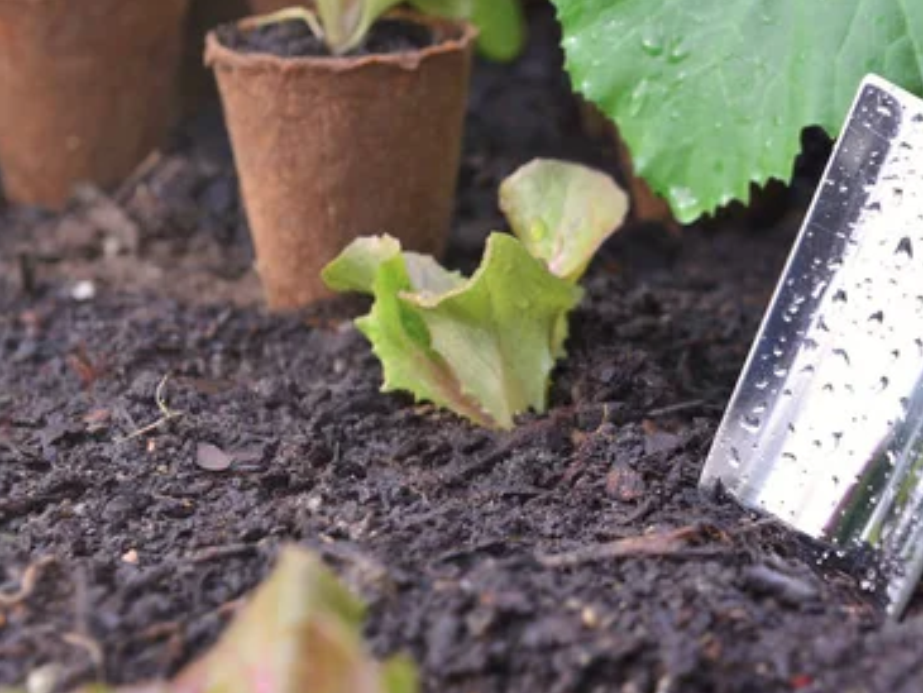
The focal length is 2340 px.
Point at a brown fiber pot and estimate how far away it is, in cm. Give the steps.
Pixel: (342, 150)
Endpoints: (251, 226), (474, 39)
Span in the image = √((474 − 251)² + (226 − 39)²) = 291 px
Physical span ≈ 8.2 cm
Depth = focal length × physical span / span in the image = 2340 × 8.2 / 291 = 65.9 cm
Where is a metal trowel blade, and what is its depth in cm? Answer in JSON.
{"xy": [893, 340], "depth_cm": 54.0}
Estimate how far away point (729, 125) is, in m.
0.586
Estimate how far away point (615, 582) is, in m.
0.518
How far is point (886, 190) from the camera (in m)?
0.550
